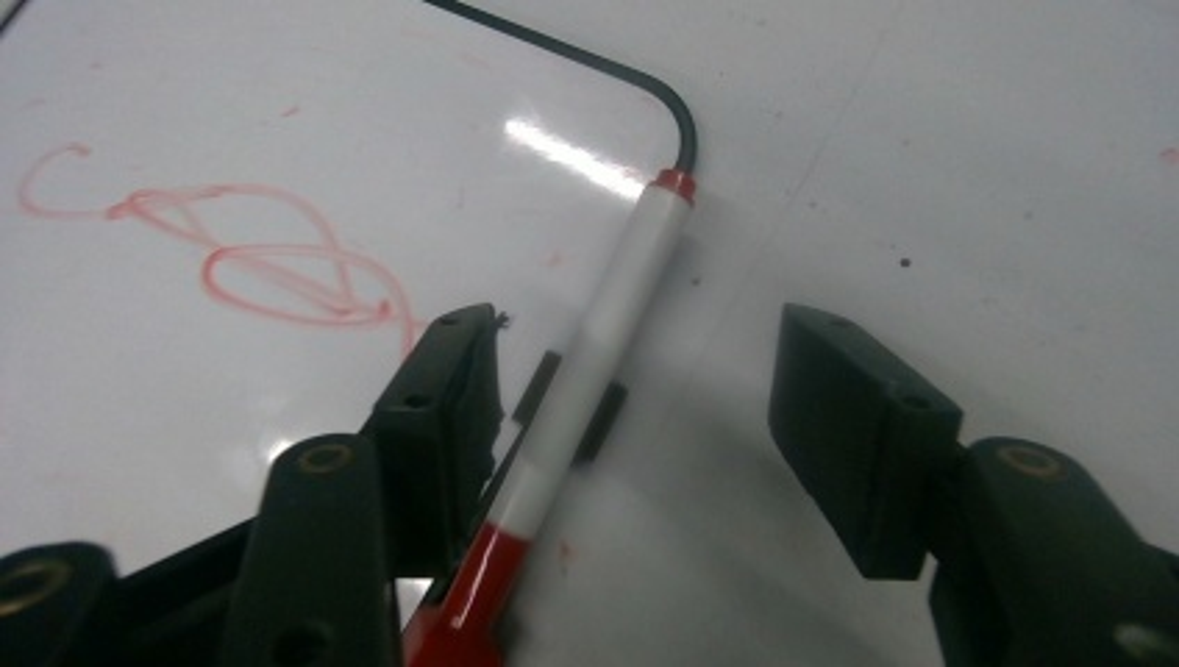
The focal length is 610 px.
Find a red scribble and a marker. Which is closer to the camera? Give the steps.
Red scribble: at (157, 207), depth ~ 15.4 cm
Marker: at (449, 640), depth ~ 11.4 cm
Compare the depths: 11.4 < 15.4
Closer: marker
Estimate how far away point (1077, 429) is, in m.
0.11
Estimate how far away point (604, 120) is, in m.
0.14
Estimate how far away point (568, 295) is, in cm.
12.9
